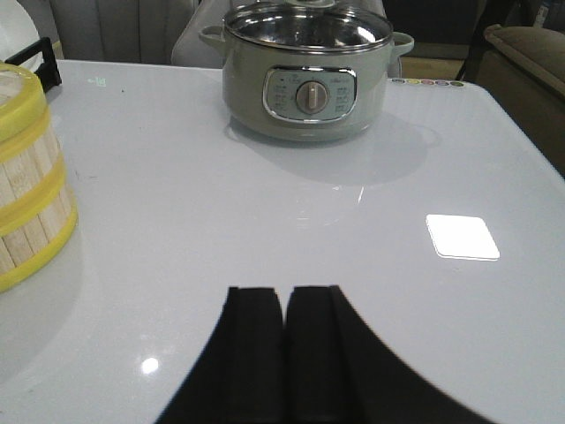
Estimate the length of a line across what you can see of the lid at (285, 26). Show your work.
Real size ≈ 23.1 cm
Edge pixels: (225, 25), (392, 30)
Size in the image = √((392 − 225)² + (30 − 25)²) = 167 px
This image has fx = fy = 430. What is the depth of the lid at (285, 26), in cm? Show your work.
Depth = focal length × real size ÷ size in the image = 430 × 23.1 ÷ 167 = 59.5 cm
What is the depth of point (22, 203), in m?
0.378
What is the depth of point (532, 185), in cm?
57.3
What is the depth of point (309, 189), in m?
0.536
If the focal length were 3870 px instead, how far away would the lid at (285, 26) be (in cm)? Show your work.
Depth = focal length × real size ÷ size in the image = 3870 × 23.1 ÷ 167 = 535.3 cm
